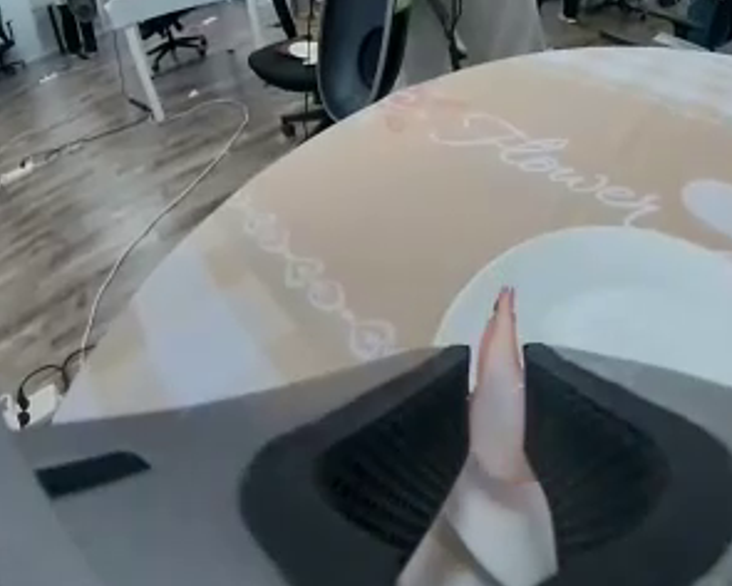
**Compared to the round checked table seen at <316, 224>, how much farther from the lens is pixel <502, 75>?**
0.088m.

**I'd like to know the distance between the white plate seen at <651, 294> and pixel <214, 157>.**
2.010m.

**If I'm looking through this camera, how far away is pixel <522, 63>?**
0.320m.

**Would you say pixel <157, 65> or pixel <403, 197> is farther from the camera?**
Pixel <157, 65>.

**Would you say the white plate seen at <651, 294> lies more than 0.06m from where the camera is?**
Yep.

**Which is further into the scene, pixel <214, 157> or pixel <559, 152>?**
Pixel <214, 157>.

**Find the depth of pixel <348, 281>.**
0.188m.

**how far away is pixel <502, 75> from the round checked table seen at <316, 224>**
0.247m.

